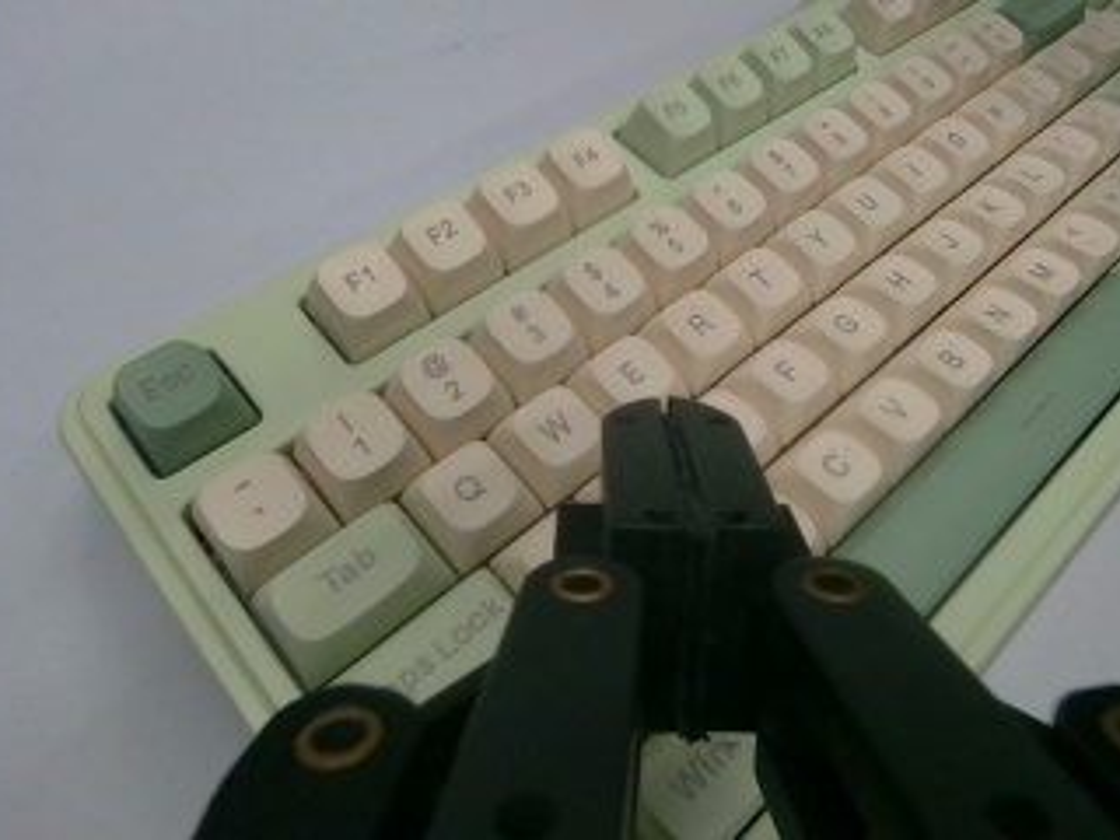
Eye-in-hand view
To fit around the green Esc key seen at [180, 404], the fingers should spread 1.9 cm.
